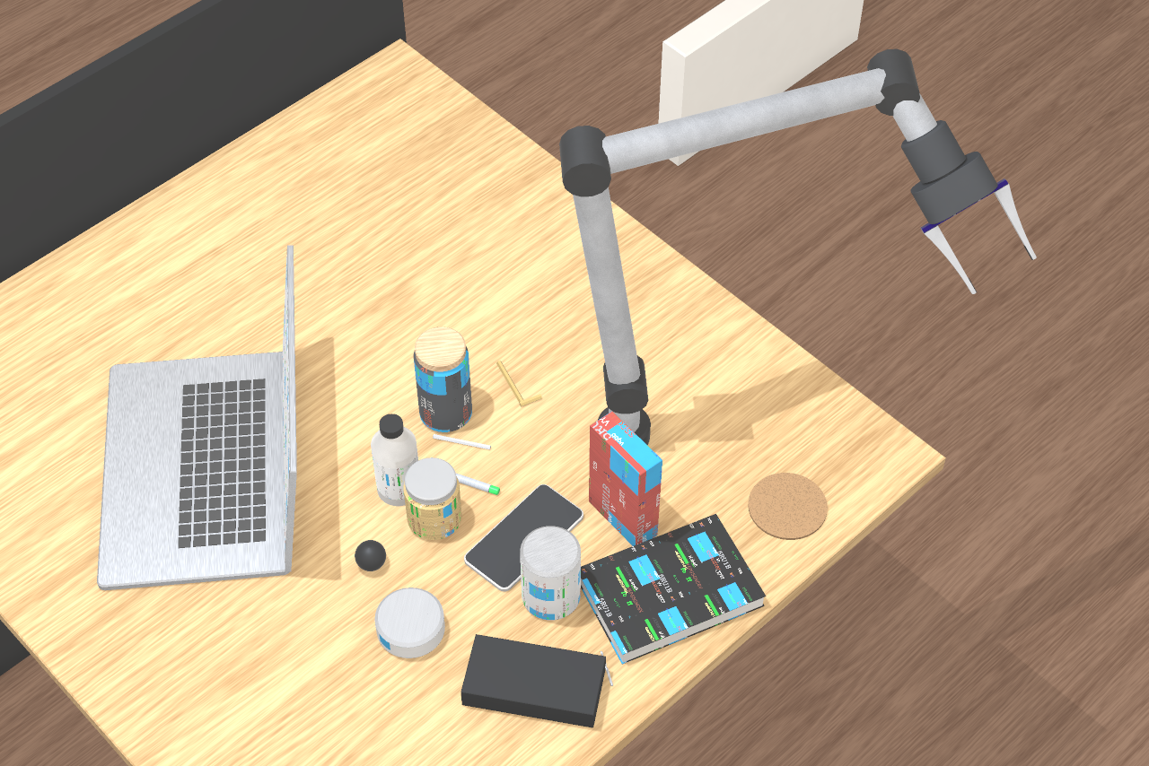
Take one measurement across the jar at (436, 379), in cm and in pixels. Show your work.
Real size ≈ 7.0 cm
Edge pixels: (415, 381), (469, 377)
Size in pixels = √((469 - 415)² + (381 - 377)²) = 54 px
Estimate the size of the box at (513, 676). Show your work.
Real size ≈ 16.4 cm
Edge pixels: (466, 668), (600, 692)
Size in pixels = √((600 - 466)² + (692 - 668)²) = 136 px
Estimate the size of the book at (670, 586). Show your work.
Real size ≈ 20.1 cm
Edge pixels: (597, 617), (741, 558)
Size in pixels = √((741 - 597)² + (617 - 558)²) = 156 px
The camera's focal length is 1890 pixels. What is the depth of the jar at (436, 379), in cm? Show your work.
Depth = focal length · real size / size in pixels = 1890 · 7.0 / 54 = 245.0 cm
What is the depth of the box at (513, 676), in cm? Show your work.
Depth = focal length · real size / size in pixels = 1890 · 16.4 / 136 = 227.9 cm
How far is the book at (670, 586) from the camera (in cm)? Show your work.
Depth = focal length · real size / size in pixels = 1890 · 20.1 / 156 = 243.5 cm
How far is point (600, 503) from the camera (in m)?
2.435
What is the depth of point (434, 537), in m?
2.419
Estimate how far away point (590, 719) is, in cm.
225.2
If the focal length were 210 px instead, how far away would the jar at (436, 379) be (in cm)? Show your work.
Depth = focal length · real size / size in pixels = 210 · 7.0 / 54 = 27.2 cm
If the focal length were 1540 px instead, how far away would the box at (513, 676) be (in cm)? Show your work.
Depth = focal length · real size / size in pixels = 1540 · 16.4 / 136 = 185.7 cm
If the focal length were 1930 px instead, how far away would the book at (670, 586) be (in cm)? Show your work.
Depth = focal length · real size / size in pixels = 1930 · 20.1 / 156 = 248.7 cm
